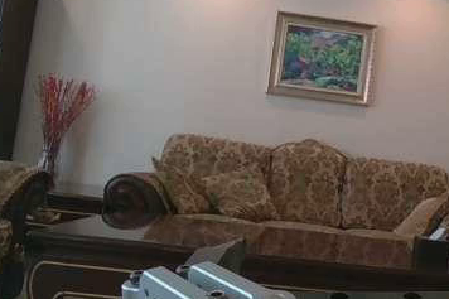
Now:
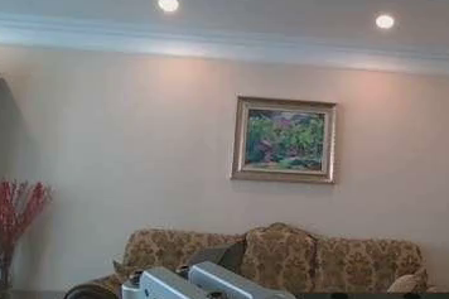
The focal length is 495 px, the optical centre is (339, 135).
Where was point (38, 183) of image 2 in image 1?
[83, 82]
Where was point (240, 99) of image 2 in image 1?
[280, 14]
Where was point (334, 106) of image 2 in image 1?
[374, 28]
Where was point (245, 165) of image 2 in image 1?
[281, 81]
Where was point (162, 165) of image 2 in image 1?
[200, 75]
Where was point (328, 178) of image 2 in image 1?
[362, 100]
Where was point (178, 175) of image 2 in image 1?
[216, 86]
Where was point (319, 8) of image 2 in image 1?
out of view
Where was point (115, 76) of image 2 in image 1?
out of view
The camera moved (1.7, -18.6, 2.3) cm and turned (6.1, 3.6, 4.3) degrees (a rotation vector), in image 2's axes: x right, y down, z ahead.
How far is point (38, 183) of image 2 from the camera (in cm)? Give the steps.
In image 1: (83, 82)
Lens distortion: small
With the camera's turn undone = (83, 82) rotated by (-6.1, -3.6, -4.3) degrees = (42, 155)
Parallax in y = 155 - 183 = -28 px
Pixels from centre = 155 - 135 = 20 px
Depth = (focal length * move down - pixels from centre * move ahead) / parallax = (495 * (-18.6) - 20 * 2.3) / (-28) = (-9207 - 46) / (-28) = -9253 / (-28) = 330.5 cm
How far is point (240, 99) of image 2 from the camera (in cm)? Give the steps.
In image 1: (280, 14)
Lens distortion: small
With the camera's turn undone = (280, 14) rotated by (-6.1, -3.6, -4.3) degrees = (243, 74)
Parallax in y = 74 - 99 = -25 px
Pixels from centre = 74 - 135 = -61 px
Depth = (focal length * move down - pixels from centre * move ahead) / parallax = (495 * (-18.6) - (-61) * 2.3) / (-25) = (-9207 - (-140.3)) / (-25) = -9066.7 / (-25) = 362.7 cm
